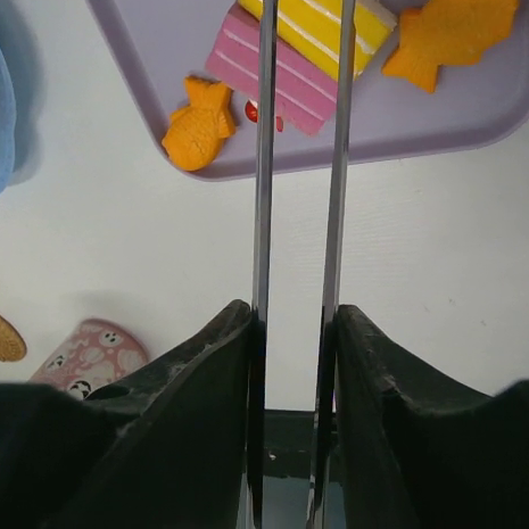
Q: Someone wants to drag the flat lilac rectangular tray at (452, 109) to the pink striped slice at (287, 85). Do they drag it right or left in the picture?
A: Left
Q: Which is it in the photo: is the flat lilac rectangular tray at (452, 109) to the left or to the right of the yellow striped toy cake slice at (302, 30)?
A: Right
